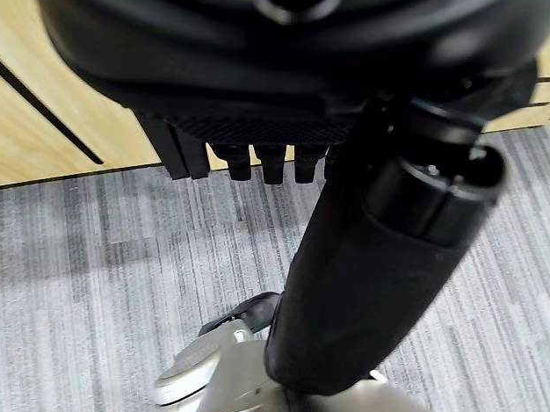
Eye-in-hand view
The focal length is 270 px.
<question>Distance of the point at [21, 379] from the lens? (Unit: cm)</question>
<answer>about 55.0 centimeters</answer>
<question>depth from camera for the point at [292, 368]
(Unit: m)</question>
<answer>about 0.090 meters</answer>
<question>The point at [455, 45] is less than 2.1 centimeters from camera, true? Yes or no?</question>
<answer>no</answer>
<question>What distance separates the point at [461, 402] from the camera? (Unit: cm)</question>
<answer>about 60.8 centimeters</answer>
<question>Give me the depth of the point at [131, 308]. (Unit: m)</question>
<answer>about 0.600 meters</answer>
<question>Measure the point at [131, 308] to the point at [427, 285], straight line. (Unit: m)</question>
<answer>about 0.678 meters</answer>
